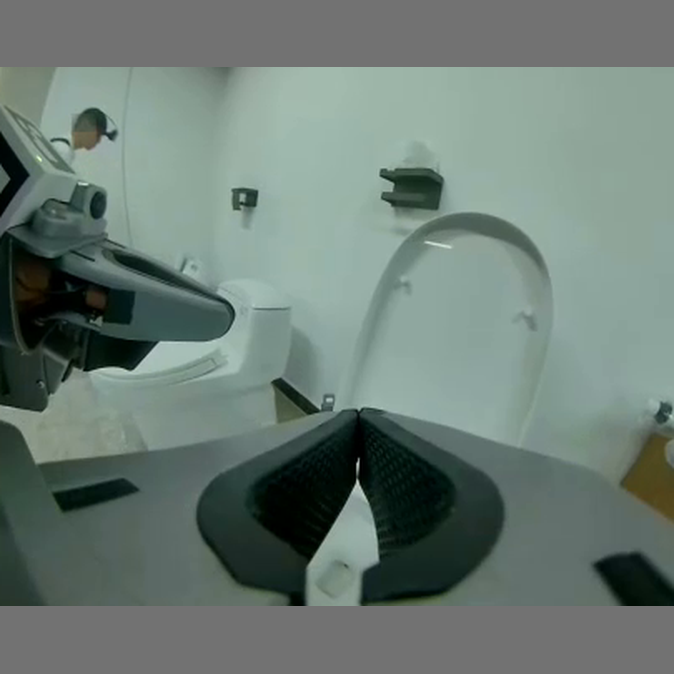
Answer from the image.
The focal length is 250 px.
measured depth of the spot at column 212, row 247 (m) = 2.02
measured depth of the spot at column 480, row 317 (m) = 0.44
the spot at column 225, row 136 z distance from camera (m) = 1.58
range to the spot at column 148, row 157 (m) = 1.55
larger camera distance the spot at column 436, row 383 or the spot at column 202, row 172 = spot at column 202, row 172
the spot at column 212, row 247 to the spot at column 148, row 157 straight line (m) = 1.00
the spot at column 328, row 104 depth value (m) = 0.78
